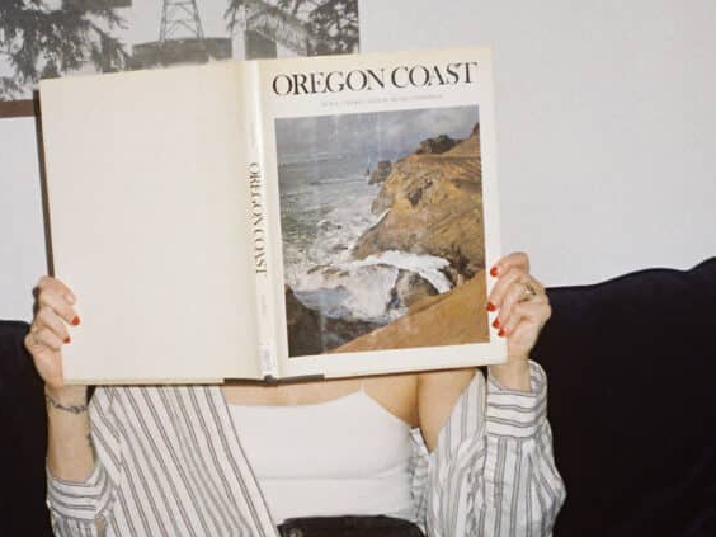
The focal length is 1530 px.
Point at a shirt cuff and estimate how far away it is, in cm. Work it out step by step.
Pixel: (517, 405)
Edges: (491, 433), (546, 375)
Apparent size = √((546 − 491)² + (433 − 375)²) = 80 px
Actual size ≈ 9.5 cm
Distance = focal length × actual size ÷ apparent size = 1530 × 9.5 ÷ 80 = 181.7 cm
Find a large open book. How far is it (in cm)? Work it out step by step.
Pixel: (277, 216)
Edges: (52, 227), (494, 205)
Apparent size = √((494 − 52)² + (227 − 205)²) = 443 px
Actual size ≈ 48.9 cm
Distance = focal length × actual size ÷ apparent size = 1530 × 48.9 ÷ 443 = 168.9 cm
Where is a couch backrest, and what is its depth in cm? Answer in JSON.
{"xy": [656, 437], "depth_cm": 213.3}
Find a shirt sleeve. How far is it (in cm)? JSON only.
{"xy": [517, 476], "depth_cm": 184.9}
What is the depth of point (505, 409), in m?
1.817
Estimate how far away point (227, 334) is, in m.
1.693
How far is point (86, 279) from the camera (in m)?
1.728
